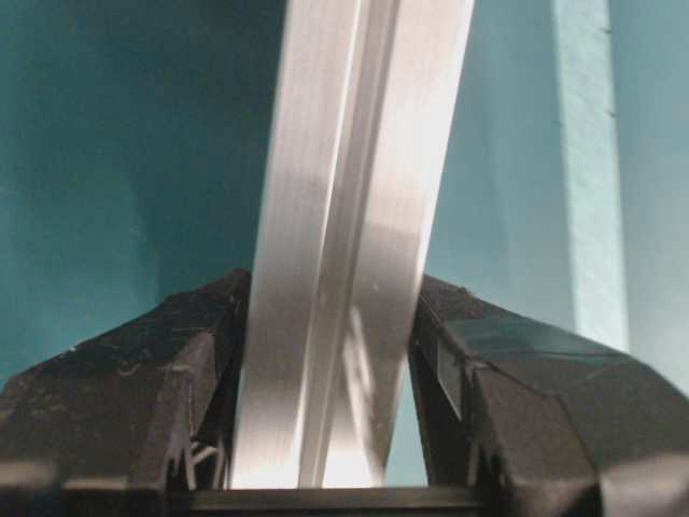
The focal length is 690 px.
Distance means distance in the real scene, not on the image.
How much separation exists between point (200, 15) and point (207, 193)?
44mm

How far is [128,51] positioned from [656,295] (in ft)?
0.49

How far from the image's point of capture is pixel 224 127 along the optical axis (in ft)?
0.57

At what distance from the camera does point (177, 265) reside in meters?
0.18

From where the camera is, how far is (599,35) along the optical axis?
16.4 cm

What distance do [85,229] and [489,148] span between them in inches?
4.26

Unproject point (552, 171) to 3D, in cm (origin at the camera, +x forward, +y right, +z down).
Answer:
(17.2, 5.6, -2.1)

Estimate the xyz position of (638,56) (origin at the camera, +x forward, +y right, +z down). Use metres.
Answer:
(0.164, 0.074, -0.047)

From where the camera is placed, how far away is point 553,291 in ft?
0.59

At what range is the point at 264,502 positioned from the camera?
7.4cm

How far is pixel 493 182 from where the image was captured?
174 millimetres

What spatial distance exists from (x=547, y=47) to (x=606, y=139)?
0.089 feet

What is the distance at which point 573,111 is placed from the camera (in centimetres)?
16.9

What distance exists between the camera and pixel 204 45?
6.66 inches

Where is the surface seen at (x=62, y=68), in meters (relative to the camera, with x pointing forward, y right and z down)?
(0.174, -0.069, -0.047)

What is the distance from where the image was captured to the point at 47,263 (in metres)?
0.19

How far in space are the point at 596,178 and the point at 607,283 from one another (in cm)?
2.8

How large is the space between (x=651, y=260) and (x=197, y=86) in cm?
12.4
